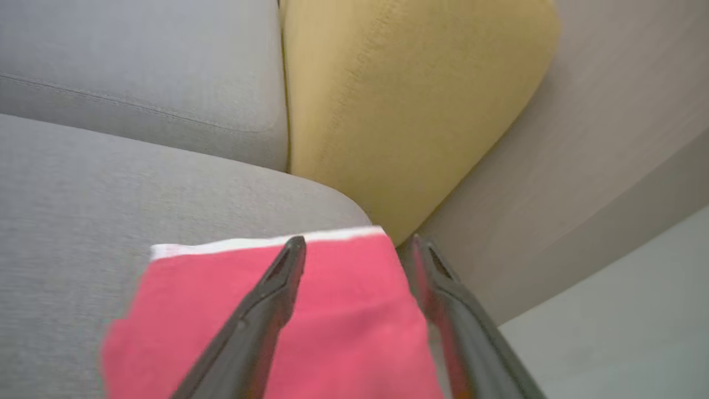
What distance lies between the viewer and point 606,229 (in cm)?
38.7

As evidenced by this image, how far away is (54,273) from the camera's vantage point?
0.168m

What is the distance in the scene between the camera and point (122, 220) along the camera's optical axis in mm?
211

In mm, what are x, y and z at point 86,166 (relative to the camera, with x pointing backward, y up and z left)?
(-233, 49, 238)

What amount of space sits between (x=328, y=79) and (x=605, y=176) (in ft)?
1.318

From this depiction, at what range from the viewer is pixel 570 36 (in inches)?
16.13

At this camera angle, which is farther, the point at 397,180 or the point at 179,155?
the point at 397,180

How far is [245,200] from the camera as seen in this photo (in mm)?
288

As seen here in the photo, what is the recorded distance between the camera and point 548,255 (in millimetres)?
423

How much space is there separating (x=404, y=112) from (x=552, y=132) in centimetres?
24.6

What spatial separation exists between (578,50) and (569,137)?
0.445 ft

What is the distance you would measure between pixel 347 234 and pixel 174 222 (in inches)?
6.50

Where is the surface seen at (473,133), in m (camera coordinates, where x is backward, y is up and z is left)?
(-0.418, 0.136, -0.182)

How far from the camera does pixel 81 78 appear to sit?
1.086 feet

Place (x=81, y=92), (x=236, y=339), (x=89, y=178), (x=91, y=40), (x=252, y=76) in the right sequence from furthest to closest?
(x=252, y=76) > (x=91, y=40) > (x=81, y=92) > (x=89, y=178) > (x=236, y=339)

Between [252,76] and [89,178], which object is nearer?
[89,178]

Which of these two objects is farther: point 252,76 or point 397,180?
point 252,76

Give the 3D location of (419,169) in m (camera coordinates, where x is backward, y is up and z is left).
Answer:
(-0.451, 0.086, -0.107)

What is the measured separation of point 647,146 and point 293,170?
1.626ft

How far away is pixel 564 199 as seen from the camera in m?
0.393

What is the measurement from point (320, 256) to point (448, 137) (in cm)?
27.9

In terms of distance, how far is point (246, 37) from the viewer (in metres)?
0.631

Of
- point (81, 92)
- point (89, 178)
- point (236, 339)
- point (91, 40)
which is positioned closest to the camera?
point (236, 339)
